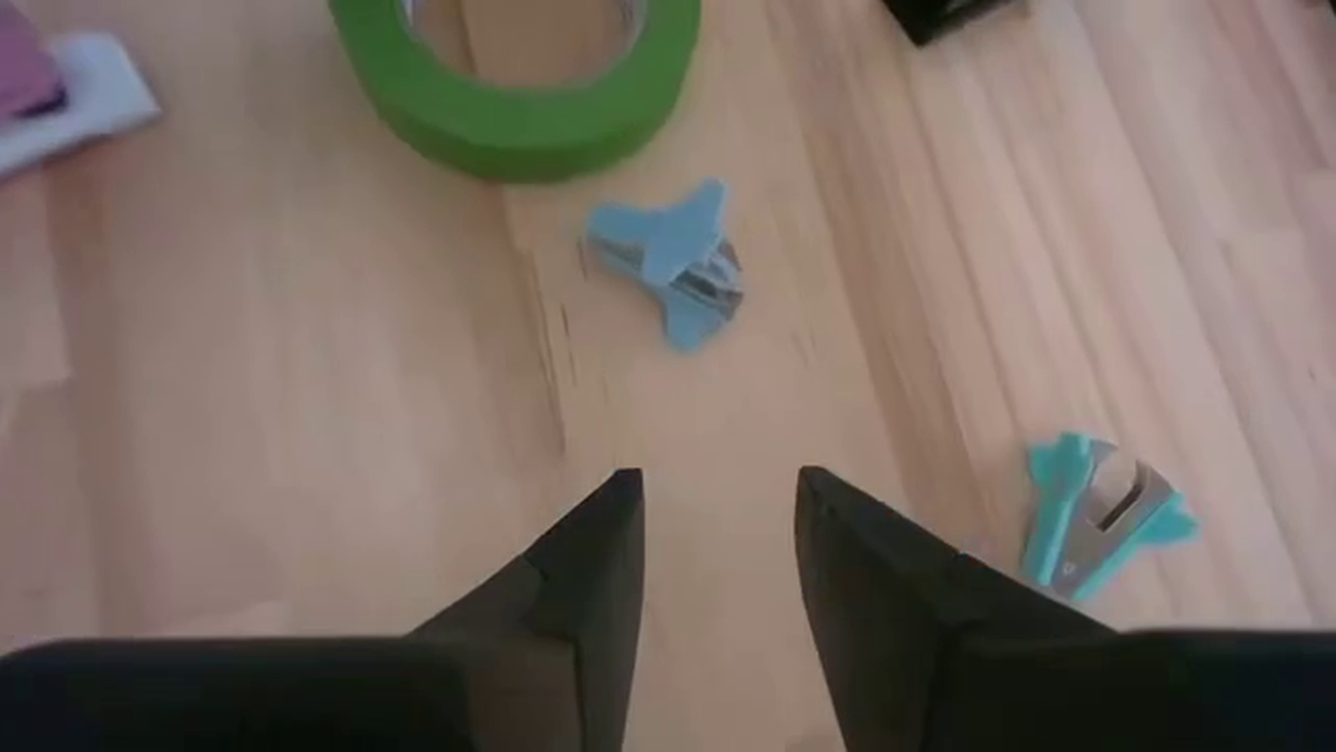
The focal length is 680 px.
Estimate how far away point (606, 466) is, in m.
0.223
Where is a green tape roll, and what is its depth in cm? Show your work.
Pixel: (512, 134)
Edges: (366, 90), (679, 90)
Apparent size = 679 - 366 = 313 px
Real size: about 10.1 cm
Distance from the camera = focal length * real size / apparent size = 680 * 10.1 / 313 = 21.9 cm
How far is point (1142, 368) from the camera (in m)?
0.261
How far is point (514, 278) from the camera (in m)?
0.230
